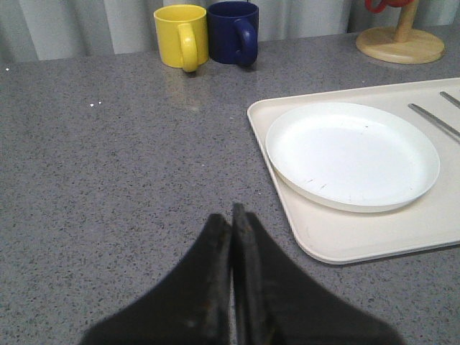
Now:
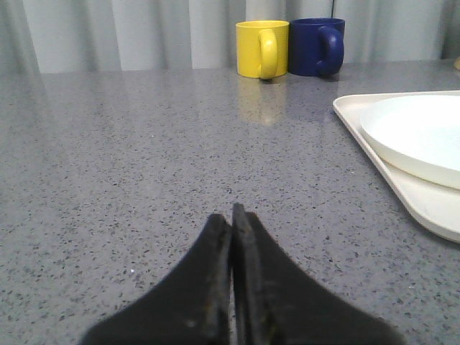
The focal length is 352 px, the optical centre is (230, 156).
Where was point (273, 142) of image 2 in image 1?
[196, 162]
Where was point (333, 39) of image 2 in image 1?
[247, 33]
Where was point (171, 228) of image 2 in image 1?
[116, 273]
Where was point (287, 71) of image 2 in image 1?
[209, 57]
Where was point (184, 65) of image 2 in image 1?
[105, 48]
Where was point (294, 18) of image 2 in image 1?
[211, 2]
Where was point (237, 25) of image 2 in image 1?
[155, 15]
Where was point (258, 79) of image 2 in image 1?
[181, 70]
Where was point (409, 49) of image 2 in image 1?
[319, 26]
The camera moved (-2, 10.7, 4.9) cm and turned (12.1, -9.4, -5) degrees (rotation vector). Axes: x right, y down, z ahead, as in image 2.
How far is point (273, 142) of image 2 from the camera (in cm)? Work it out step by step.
In image 1: (196, 162)
Lens distortion: small
Without the rotation = (196, 162) rotated by (-12.1, 9.4, 5) degrees = (250, 237)
Shift in y = 237 - 142 = 95 px
Pixels from centre = 237 - 156 = 81 px
Depth = (focal length * move down - pixels from centre * move ahead) / shift = (352 * 10.7 - 81 * 4.9) / 95 = (3766.4 - 396.9) / 95 = 3369.5 / 95 = 35.5 cm
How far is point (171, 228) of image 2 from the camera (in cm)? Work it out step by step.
In image 1: (116, 273)
Lens distortion: small
Without the rotation = (116, 273) rotated by (-12.1, 9.4, 5) degrees = (156, 347)
Shift in y = 347 - 228 = 119 px
Pixels from centre = 347 - 156 = 191 px
Depth = (focal length * move down - pixels from centre * move ahead) / shift = (352 * 10.7 - 191 * 4.9) / 119 = (3766.4 - 935.9) / 119 = 2830.5 / 119 = 23.8 cm
